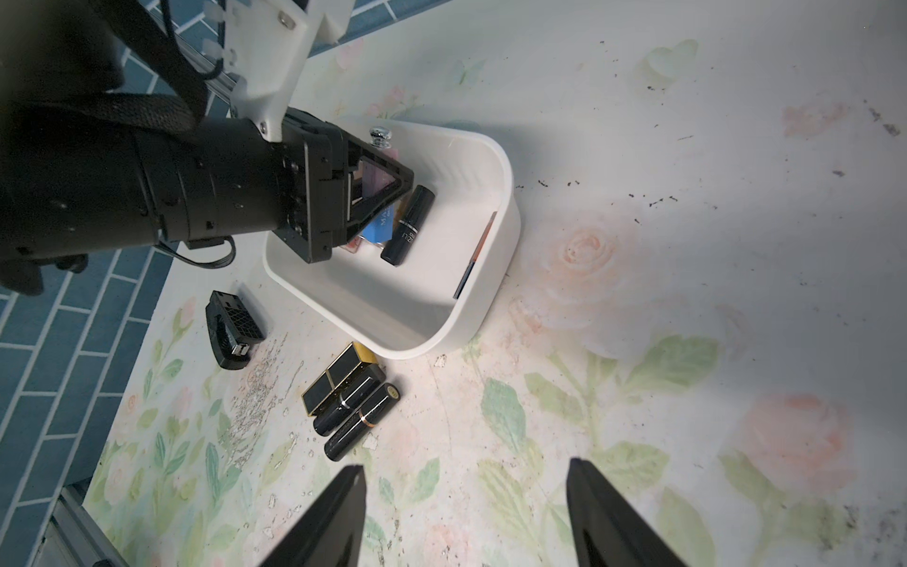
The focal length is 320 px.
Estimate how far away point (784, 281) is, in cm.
18.8
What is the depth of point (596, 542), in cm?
7.6
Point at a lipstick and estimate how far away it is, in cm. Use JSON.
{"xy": [363, 420], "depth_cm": 27.2}
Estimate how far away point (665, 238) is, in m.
0.223
